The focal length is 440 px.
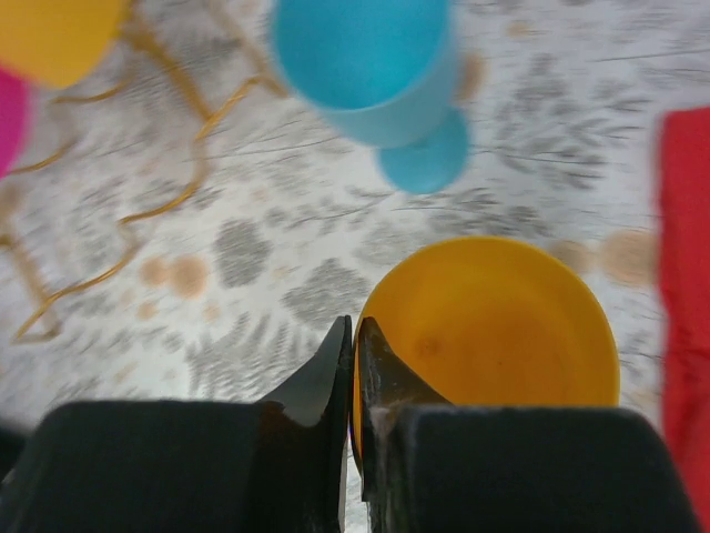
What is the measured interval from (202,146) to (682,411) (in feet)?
1.396

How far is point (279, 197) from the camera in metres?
0.375

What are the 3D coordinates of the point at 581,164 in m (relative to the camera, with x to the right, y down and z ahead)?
(0.156, -0.075, 0.302)

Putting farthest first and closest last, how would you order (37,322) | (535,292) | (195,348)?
1. (37,322)
2. (195,348)
3. (535,292)

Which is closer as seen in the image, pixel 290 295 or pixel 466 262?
pixel 466 262

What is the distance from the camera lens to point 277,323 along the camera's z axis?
1.206ft

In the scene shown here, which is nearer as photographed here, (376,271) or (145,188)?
(376,271)

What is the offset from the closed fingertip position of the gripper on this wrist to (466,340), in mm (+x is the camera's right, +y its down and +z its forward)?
(44, 9, 25)

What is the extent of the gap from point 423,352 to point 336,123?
0.350 feet

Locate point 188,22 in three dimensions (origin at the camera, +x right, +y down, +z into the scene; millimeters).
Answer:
(-167, -242, 418)

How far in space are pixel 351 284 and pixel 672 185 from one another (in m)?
0.228

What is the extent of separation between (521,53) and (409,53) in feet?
0.383

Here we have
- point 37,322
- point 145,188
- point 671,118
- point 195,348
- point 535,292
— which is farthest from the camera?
point 37,322

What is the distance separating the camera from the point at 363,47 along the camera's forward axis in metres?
0.250

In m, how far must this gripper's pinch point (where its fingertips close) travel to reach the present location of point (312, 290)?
0.213

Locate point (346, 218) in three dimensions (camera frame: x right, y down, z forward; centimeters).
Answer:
(-1.0, -4.3, 35.4)

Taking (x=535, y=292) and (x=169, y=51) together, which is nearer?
(x=535, y=292)

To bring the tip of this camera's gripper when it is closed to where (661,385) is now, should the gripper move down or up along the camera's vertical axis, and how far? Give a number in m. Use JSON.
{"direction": "down", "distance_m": 0.056}

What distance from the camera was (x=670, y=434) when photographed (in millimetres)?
272

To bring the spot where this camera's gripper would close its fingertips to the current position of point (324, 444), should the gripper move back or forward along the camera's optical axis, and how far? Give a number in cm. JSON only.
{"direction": "back", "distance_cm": 10.5}

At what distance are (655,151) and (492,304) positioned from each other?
21.1cm

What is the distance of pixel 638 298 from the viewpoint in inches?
11.27

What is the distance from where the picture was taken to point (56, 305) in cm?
45.0

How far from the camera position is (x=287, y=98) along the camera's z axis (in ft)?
1.241

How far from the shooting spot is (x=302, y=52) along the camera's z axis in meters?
0.219

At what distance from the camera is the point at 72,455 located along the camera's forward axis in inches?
1.25

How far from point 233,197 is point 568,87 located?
0.282m
